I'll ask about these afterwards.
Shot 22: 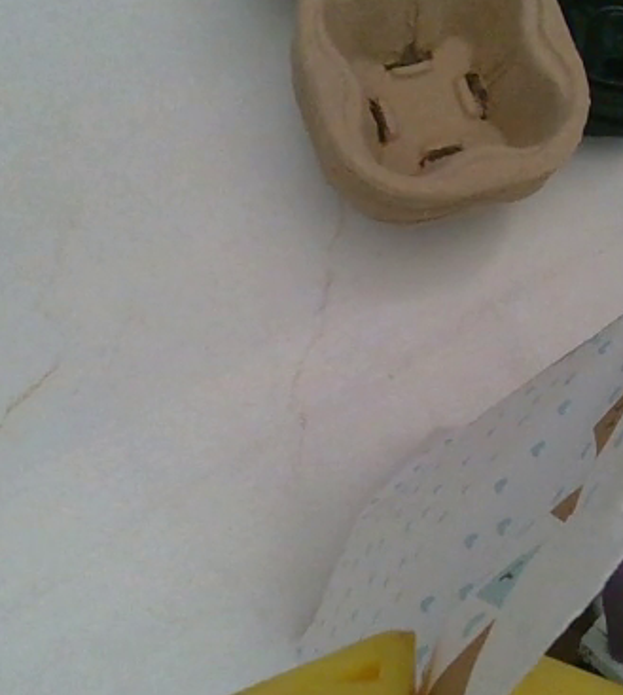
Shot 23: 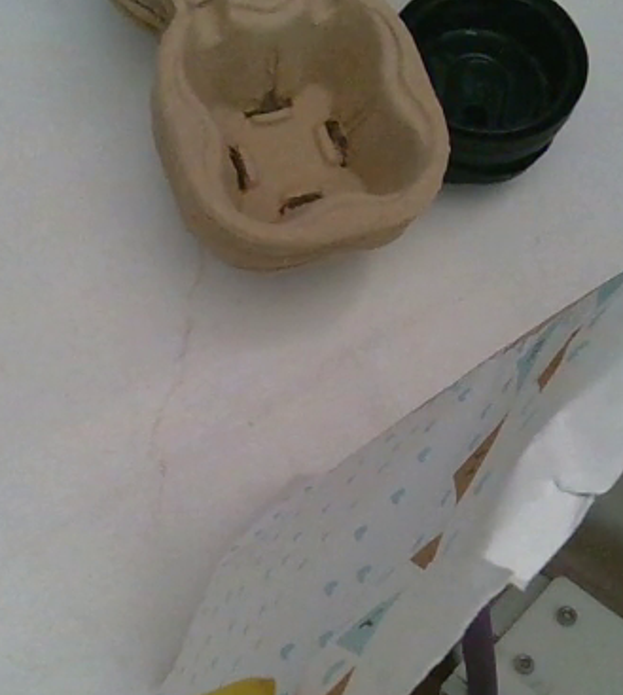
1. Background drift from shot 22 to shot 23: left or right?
left
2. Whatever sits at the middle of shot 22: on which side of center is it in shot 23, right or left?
left
